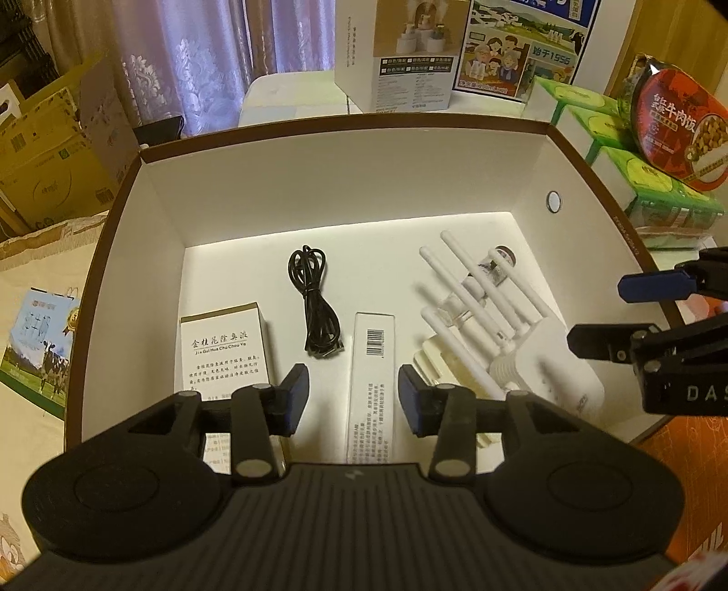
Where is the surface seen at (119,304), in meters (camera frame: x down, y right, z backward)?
(0.009, -0.141, -0.168)

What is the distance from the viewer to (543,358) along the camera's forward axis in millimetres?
198

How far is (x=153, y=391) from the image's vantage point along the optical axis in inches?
7.52

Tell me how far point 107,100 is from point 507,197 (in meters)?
1.018

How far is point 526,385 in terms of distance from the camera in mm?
191

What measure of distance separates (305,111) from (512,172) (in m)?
0.294

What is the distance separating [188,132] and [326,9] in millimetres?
841

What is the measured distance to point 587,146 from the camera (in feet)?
0.964

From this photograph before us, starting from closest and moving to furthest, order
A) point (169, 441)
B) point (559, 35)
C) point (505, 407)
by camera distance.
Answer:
point (169, 441)
point (505, 407)
point (559, 35)

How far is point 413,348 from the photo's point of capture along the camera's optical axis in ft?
0.831

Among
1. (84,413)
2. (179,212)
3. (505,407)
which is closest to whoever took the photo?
(505,407)

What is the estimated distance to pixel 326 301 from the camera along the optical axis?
254mm

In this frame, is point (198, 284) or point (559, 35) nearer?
point (198, 284)

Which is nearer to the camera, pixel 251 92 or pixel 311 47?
pixel 251 92

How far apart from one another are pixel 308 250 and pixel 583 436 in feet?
0.812

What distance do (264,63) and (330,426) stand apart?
1323 mm

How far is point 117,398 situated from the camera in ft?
0.480

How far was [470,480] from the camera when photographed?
0.057 metres

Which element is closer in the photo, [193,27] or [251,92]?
[251,92]

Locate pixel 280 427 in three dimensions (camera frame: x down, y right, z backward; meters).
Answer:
(0.044, -0.024, -0.100)

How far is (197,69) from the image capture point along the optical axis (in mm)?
1097

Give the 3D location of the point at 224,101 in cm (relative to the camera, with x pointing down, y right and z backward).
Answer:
(-83.2, -57.5, -127.0)

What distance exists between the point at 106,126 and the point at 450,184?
0.932 m
